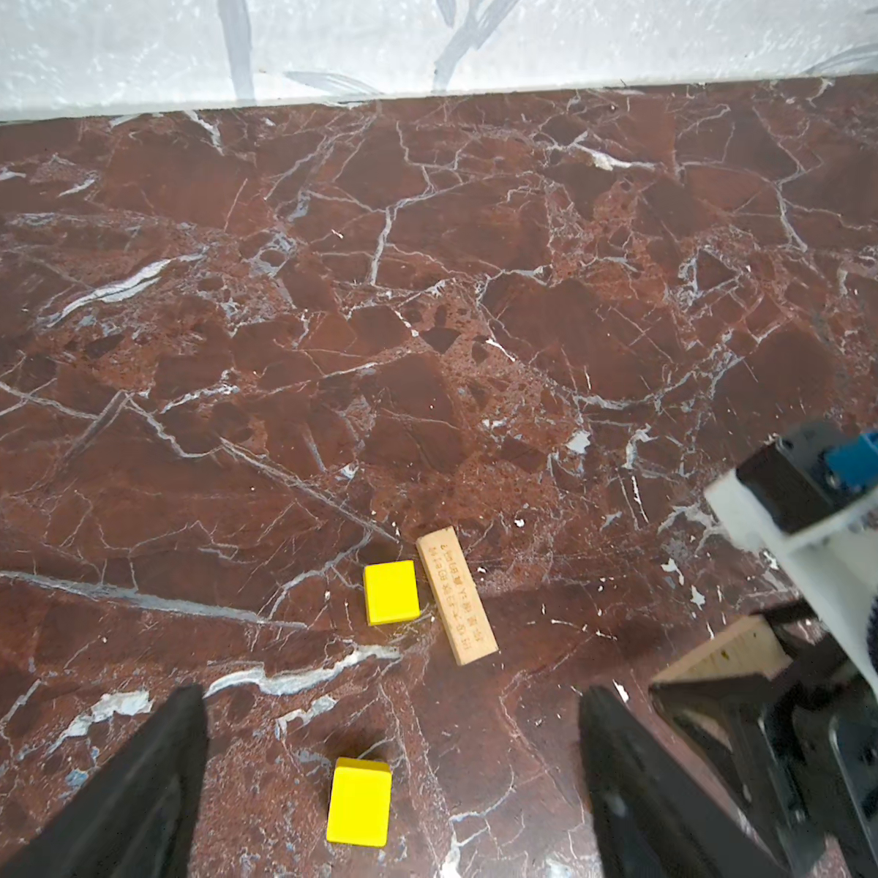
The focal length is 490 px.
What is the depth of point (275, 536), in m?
0.326
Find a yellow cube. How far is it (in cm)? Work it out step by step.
Location: (360, 803)
Opposite edges: (330, 799), (389, 805)
Size in the image = sqrt((389 - 330)^2 + (805 - 799)^2) = 59 px
Physical size ≈ 3.0 cm
Distance from the camera = focal length * physical size / size in the image = 490 * 3.0 / 59 = 24.9 cm
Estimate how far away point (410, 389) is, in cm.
37.7
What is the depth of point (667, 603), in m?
0.333
